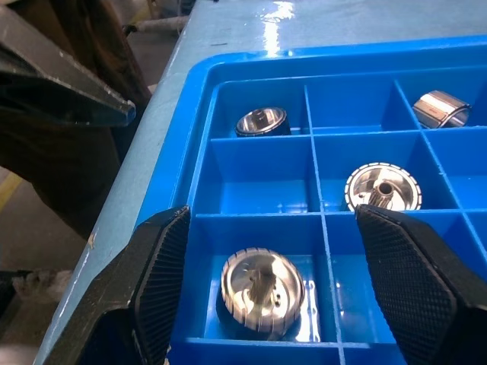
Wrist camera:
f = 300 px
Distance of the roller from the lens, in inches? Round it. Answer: 5 inches
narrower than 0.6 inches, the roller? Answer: no
